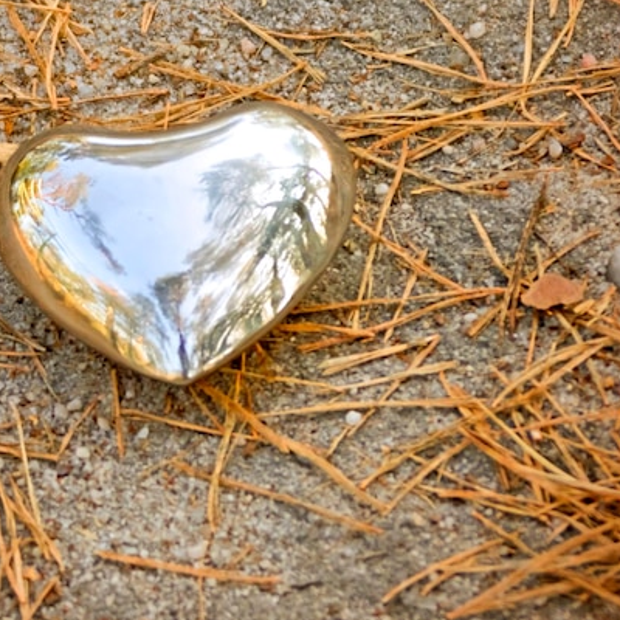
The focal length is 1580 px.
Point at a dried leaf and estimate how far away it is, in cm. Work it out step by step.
Location: (554, 292)
Edges: (523, 296), (585, 287)
Size in the image = sqrt((585 - 523)^2 + (296 - 287)^2) = 63 px
Real size: about 1.5 cm
Distance = focal length * real size / size in the image = 1580 * 1.5 / 63 = 37.6 cm
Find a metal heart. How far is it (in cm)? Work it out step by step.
Location: (175, 231)
Edges: (2, 256), (352, 206)
Size in the image = sqrt((352 - 2)^2 + (256 - 206)^2) = 354 px
Real size: about 8.2 cm
Distance = focal length * real size / size in the image = 1580 * 8.2 / 354 = 36.6 cm
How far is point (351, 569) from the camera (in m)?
0.36
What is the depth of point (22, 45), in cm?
41.9
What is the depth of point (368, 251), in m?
0.39
